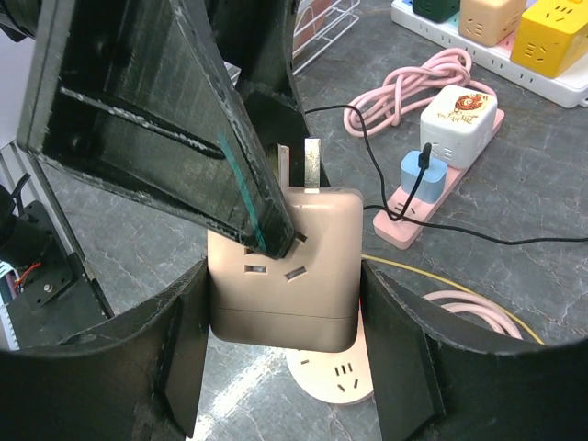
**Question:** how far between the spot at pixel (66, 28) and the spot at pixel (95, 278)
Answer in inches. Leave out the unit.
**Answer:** 18.4

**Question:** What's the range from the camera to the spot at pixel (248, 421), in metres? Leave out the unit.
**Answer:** 0.353

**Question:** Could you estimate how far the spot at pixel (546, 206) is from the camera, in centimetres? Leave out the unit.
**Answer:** 37.2

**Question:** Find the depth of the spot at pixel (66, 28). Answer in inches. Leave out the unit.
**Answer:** 3.7

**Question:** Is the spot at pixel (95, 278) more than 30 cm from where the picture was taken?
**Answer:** yes

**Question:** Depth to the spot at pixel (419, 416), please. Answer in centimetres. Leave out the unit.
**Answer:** 8.0

